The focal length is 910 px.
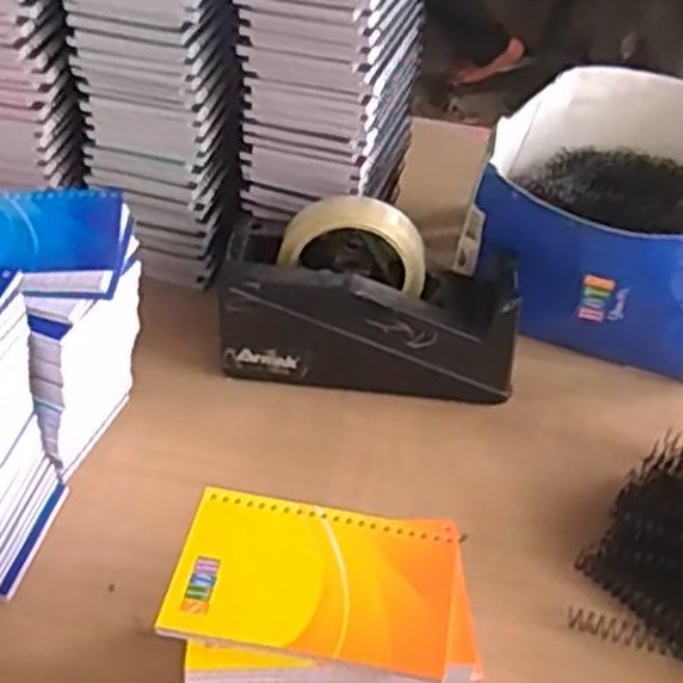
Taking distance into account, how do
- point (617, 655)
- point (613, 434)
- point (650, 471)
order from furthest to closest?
point (613, 434), point (650, 471), point (617, 655)

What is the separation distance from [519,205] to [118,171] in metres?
0.310

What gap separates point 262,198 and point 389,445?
21.3 cm

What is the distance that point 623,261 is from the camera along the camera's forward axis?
0.624 meters

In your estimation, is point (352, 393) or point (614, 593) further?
point (352, 393)

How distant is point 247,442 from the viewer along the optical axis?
2.065 feet

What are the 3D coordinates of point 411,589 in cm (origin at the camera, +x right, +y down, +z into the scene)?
(3.4, 12.0, 43.7)

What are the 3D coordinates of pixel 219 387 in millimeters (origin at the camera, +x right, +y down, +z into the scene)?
(-90, 34, 667)

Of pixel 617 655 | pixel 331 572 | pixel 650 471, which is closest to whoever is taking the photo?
pixel 331 572

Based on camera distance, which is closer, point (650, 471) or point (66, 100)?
point (650, 471)

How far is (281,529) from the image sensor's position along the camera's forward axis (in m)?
0.463

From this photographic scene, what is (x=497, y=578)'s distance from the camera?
0.551 metres

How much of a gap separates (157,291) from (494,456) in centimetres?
30.1

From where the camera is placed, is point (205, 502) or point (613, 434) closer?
point (205, 502)

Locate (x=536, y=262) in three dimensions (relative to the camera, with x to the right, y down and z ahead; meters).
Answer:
(0.141, -0.057, 0.656)

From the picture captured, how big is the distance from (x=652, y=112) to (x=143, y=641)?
59.5 cm

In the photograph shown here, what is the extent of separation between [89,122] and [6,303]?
0.240 m

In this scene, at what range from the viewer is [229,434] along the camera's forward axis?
0.635m

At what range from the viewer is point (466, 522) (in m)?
0.588

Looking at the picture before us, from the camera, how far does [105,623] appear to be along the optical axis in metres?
0.517

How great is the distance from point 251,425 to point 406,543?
21.1 cm

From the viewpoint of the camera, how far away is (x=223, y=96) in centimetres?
67.7

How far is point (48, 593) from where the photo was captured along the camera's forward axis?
53.4 centimetres
